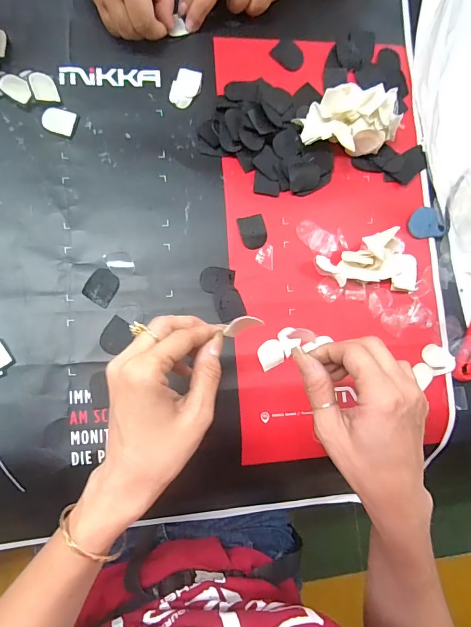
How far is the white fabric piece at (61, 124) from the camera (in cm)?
37.1
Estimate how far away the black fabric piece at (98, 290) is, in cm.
35.8
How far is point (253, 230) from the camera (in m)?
0.377
